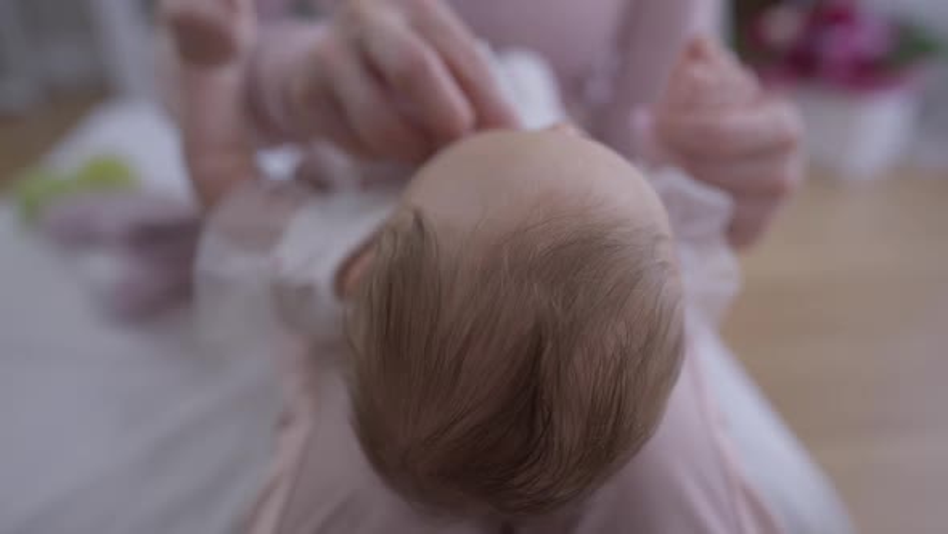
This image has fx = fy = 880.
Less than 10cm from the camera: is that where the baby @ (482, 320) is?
No.
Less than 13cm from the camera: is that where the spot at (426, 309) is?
No.
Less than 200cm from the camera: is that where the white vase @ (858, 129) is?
Yes.
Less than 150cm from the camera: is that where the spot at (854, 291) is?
Yes.
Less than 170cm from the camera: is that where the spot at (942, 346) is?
Yes.
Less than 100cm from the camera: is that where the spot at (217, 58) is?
Yes.
